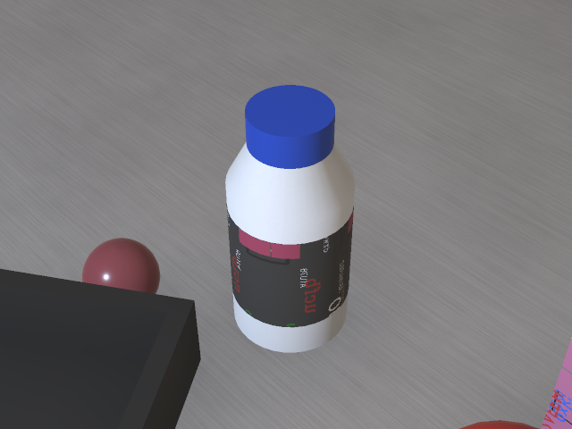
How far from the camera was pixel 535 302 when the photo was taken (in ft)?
1.146

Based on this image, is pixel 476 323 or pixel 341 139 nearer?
pixel 476 323

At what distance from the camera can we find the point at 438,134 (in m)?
0.436

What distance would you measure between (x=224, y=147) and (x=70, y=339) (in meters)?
0.141

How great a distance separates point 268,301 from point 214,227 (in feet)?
0.263

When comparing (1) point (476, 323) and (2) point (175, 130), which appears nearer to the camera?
(1) point (476, 323)

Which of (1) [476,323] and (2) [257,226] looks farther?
(1) [476,323]

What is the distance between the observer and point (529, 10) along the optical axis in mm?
532

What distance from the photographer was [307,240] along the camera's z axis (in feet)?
0.957

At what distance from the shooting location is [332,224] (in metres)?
0.293

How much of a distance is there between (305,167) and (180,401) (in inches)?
3.83

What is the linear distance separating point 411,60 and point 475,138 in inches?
3.09

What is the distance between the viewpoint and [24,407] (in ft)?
1.012

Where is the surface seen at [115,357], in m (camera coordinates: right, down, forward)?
(-0.065, 0.054, 0.325)

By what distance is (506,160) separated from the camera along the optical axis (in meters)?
0.419

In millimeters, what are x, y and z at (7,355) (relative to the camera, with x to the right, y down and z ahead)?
(-106, 54, 326)

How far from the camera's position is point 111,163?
0.419 metres
